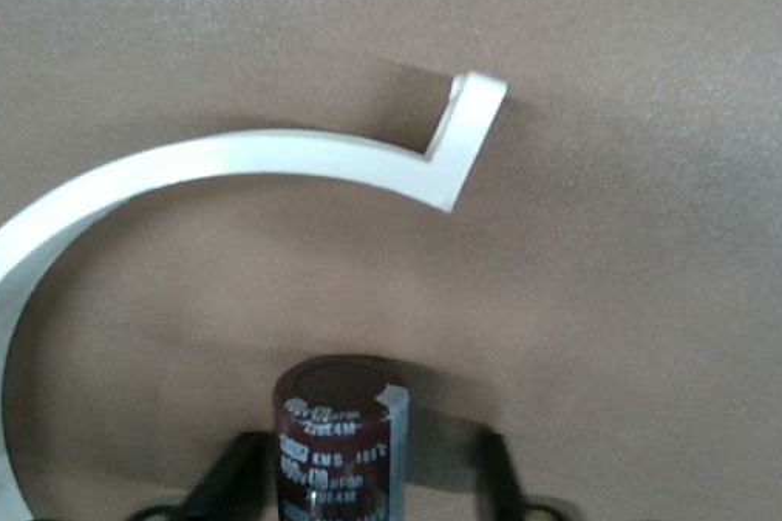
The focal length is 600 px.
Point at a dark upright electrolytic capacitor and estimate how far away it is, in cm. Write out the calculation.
Pixel: (340, 490)
Edges: (275, 479), (404, 479)
Span in pixels = 404 - 275 = 129 px
True span ≈ 2.8 cm
Distance from the camera = focal length * true span / span in pixels = 600 * 2.8 / 129 = 13.0 cm
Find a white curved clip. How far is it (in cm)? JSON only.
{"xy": [217, 166], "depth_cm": 10.8}
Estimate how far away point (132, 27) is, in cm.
12.3
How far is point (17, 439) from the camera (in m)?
0.148
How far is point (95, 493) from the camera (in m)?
0.155
